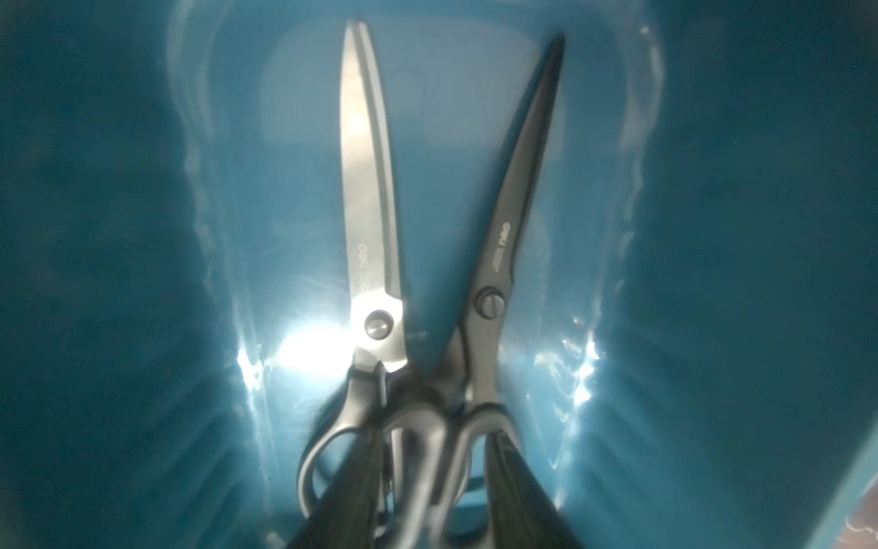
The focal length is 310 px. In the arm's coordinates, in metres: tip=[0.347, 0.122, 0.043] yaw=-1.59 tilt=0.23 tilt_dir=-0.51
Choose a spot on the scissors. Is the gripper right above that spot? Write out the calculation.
Scissors: at (394, 403)
Where the gripper would land: (432, 438)
Offset right in the picture: about -0.011 m
Offset up in the picture: about 0.009 m
Picture right, in the arm's axes = (cos(yaw), sin(yaw)) = (cos(-1.59), sin(-1.59)) = (-0.019, -1.000)
Picture up, in the arm's axes = (-sin(yaw), cos(yaw)) = (1.000, -0.019)
Move = offset right * picture right + offset up * picture up = -0.011 * (-0.019, -1.000) + 0.009 * (1.000, -0.019) = (0.009, 0.011) m
Target = tip + move = (0.347, 0.122) + (0.009, 0.011) = (0.356, 0.133) m
Distance to move = sqrt(0.009^2 + 0.011^2) = 0.014 m
Lined up (within 0.02 m)? 0.014 < 0.02, so yes
